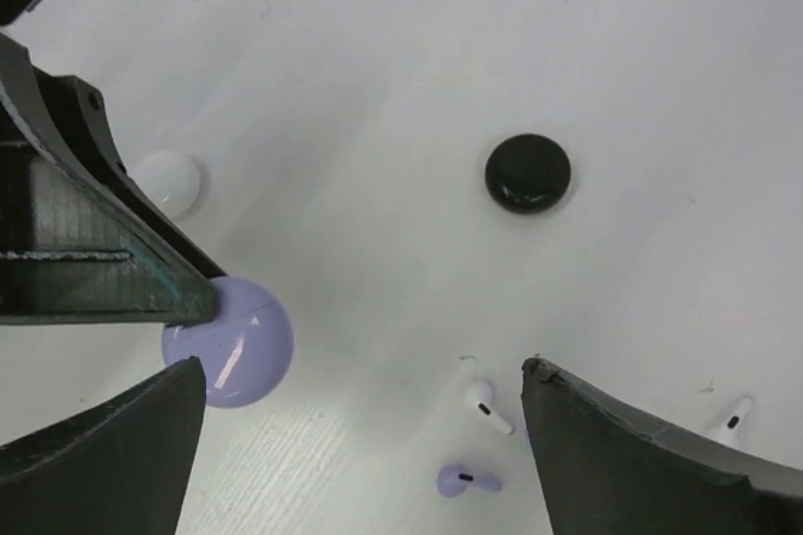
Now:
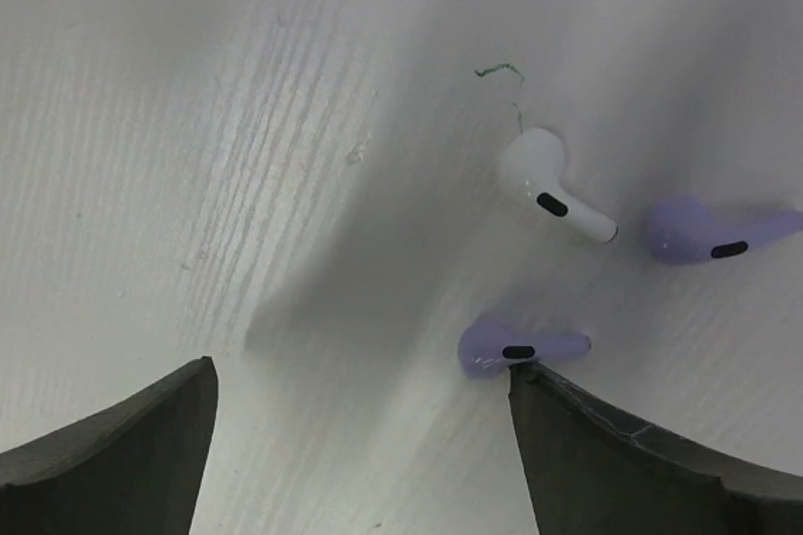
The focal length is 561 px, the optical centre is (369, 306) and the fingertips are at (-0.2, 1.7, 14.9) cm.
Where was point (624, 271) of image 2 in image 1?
[518, 452]
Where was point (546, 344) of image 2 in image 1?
[479, 477]
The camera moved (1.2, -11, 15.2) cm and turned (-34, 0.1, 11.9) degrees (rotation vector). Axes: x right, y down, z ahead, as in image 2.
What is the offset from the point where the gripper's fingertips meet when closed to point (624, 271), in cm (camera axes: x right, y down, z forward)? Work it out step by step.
Same point in image 1: (518, 452)
Lens distortion: small
Corrected for the turn = (518, 452) rotated by (34, -0.1, -11.9) degrees = (515, 74)
Parallax in y = 74 - 271 = -197 px
Pixels from centre = 74 - 306 = -232 px
Depth = (focal length * move down - pixels from centre * move ahead) / parallax = (561 * (-11) - (-232) * 15.2) / (-197) = (-6171 - (-3526.4)) / (-197) = -2644.6 / (-197) = 13.4 cm
Right of the camera = (x - centre x) * depth / focal length = (624 - 369) * 13.4 / 561 = 6.1 cm
Down from the camera = (y - centre y) * depth / focal length = (271 - 306) * 13.4 / 561 = -0.8 cm
Offset = (right, down, depth) - fingertips = (6.1, -0.8, 13.4) - (-0.2, 1.7, 14.9) = (6.3, -2.5, -1.5) cm
If I closed now, would that point be between the fingertips? no
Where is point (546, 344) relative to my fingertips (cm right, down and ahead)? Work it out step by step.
Same point in image 1: (479, 477)
Lens distortion: small
Corrected for the turn = (479, 477) rotated by (34, -0.1, -11.9) degrees = (477, 109)
Parallax in y = 109 - 344 = -235 px
Pixels from centre = 109 - 306 = -197 px
Depth = (focal length * move down - pixels from centre * move ahead) / parallax = (561 * (-11) - (-197) * 15.2) / (-235) = (-6171 - (-2994.4)) / (-235) = -3176.6 / (-235) = 13.5 cm
Right of the camera = (x - centre x) * depth / focal length = (546 - 369) * 13.5 / 561 = 4.3 cm
Down from the camera = (y - centre y) * depth / focal length = (344 - 306) * 13.5 / 561 = 0.9 cm
Offset = (right, down, depth) - fingertips = (4.3, 0.9, 13.5) - (-0.2, 1.7, 14.9) = (4.5, -0.8, -1.4) cm
If I closed now, would that point be between the fingertips? maybe
